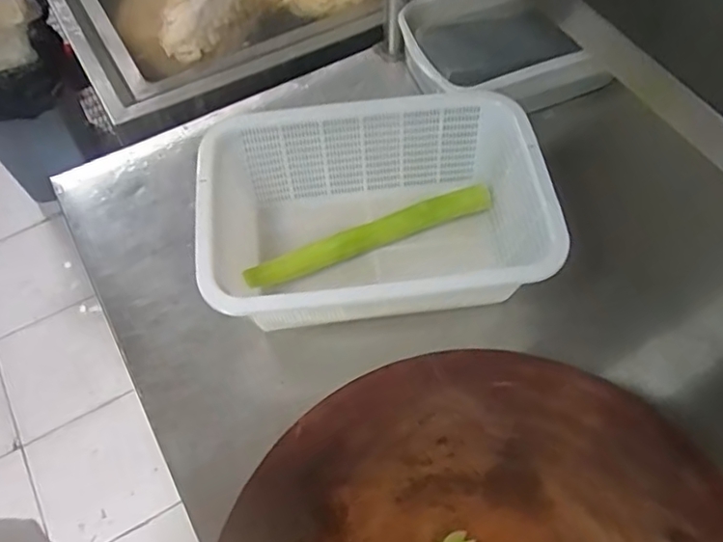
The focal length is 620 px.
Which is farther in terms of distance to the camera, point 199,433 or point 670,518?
point 199,433

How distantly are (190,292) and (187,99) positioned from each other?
0.330m

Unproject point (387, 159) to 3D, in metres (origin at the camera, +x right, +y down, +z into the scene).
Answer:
(0.033, -0.141, 0.781)

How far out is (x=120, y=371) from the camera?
1559 mm

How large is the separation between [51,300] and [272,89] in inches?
47.08

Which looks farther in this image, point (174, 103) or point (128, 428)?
point (128, 428)

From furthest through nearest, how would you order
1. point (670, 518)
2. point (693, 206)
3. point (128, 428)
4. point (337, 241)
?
point (128, 428)
point (693, 206)
point (337, 241)
point (670, 518)

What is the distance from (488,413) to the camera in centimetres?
57.8

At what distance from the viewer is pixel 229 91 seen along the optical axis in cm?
93.7

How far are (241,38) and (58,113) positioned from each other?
732mm

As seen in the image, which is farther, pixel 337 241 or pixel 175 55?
pixel 175 55

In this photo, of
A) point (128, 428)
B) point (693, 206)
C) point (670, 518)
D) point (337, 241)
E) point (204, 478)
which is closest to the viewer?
point (670, 518)

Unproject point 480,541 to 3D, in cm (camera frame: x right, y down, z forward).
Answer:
(10.2, 23.3, 53.0)

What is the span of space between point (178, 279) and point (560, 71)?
1.869 ft

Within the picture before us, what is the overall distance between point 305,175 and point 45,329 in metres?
1.159

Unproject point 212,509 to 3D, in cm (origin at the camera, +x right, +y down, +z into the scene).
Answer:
(-15.3, 24.6, 63.8)

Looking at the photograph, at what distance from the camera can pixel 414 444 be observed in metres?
0.572

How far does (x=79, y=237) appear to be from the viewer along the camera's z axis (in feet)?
2.614

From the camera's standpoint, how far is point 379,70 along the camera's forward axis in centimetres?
97.1

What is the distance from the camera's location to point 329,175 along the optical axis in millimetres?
789

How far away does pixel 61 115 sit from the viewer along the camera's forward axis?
5.029ft

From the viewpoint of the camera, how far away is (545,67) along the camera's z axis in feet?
2.681

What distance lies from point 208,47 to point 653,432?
0.844 m
